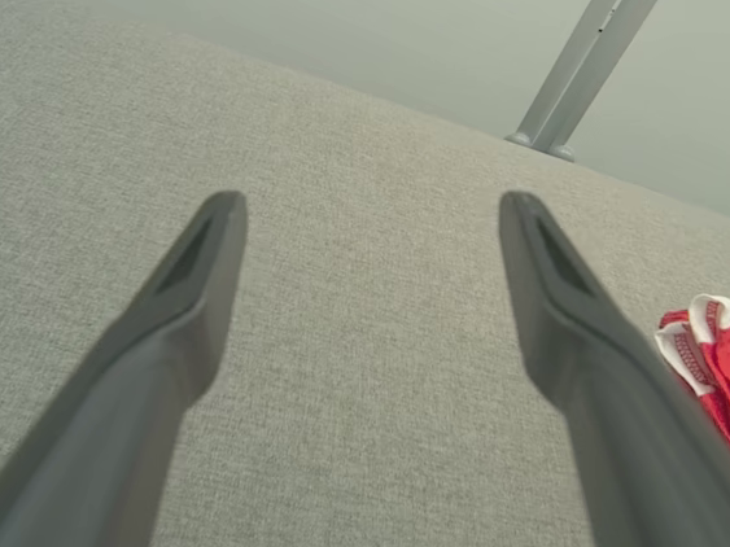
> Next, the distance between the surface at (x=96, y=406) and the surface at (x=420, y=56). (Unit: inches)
Around 31.1 inches.
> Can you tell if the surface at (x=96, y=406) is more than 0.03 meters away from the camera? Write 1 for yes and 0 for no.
1
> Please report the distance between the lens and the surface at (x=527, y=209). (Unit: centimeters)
Somewhere near 9.7 centimeters.
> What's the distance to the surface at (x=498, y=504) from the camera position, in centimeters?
About 26.7 centimeters.
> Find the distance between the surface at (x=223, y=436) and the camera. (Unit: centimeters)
Close to 24.7 centimeters.
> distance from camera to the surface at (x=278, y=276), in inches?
It's 12.1 inches away.
